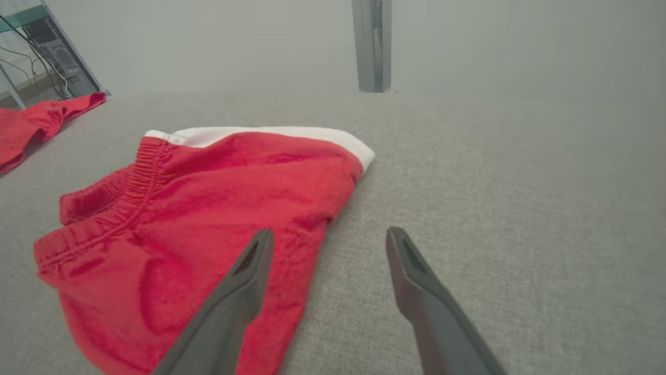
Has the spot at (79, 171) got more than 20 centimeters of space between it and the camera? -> yes
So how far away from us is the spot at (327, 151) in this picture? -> Close to 17.5 centimeters.
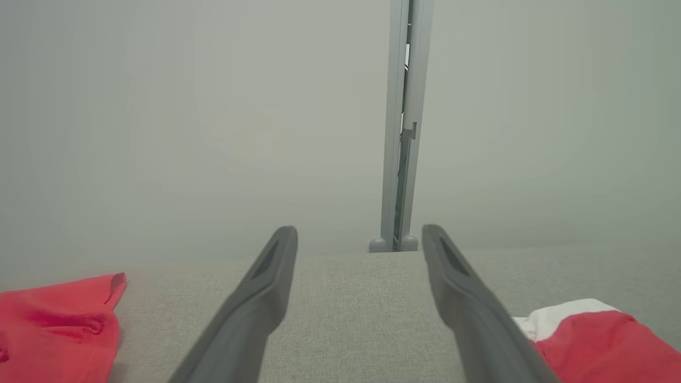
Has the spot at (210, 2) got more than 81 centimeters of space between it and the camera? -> no
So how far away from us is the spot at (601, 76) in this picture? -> Close to 58.1 centimeters.
